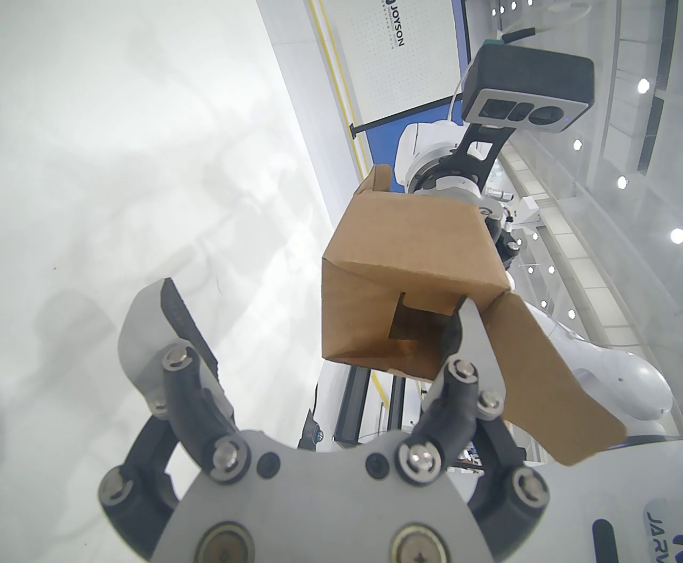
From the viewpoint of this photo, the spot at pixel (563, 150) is 4.56 m away.
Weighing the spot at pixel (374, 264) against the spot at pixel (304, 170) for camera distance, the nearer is the spot at pixel (374, 264).
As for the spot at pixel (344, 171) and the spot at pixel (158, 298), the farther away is the spot at pixel (344, 171).
